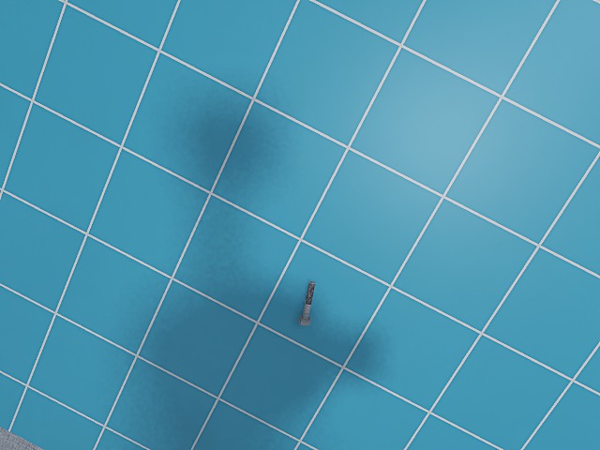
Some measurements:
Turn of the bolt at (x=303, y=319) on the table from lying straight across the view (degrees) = 79
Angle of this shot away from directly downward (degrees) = 12
